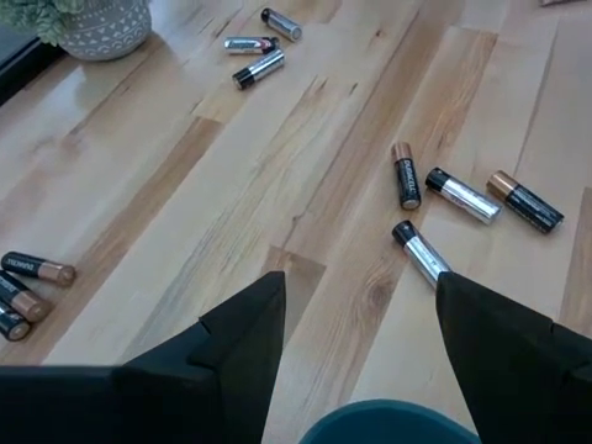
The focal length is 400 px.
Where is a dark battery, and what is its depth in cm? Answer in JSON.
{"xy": [540, 215], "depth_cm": 24.3}
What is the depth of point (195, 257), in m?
0.27
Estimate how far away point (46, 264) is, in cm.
26.4
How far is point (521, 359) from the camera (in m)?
0.07
